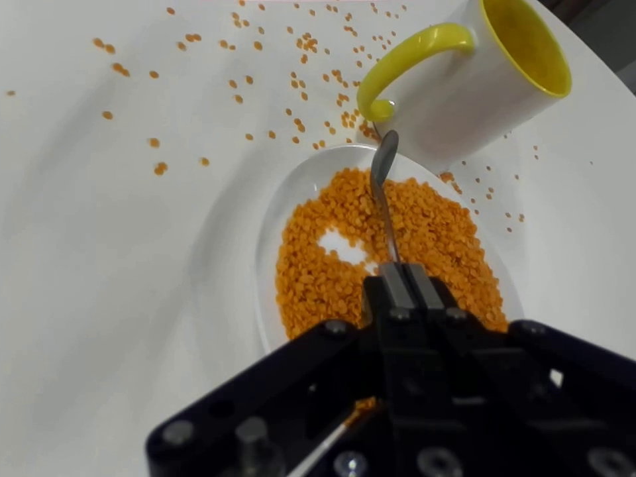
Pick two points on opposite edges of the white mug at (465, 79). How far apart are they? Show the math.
Actual size ≈ 12.3 cm
Opposite edges: (380, 132), (549, 28)
Apparent size = √((549 - 380)² + (132 - 28)²) = 198 px
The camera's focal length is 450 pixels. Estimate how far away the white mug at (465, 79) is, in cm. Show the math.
Depth = focal length · actual size / apparent size = 450 · 12.3 / 198 = 28.0 cm
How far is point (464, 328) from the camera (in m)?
0.12
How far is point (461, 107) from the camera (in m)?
0.27
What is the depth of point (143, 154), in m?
0.21
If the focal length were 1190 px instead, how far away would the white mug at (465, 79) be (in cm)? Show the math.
Depth = focal length · actual size / apparent size = 1190 · 12.3 / 198 = 73.9 cm
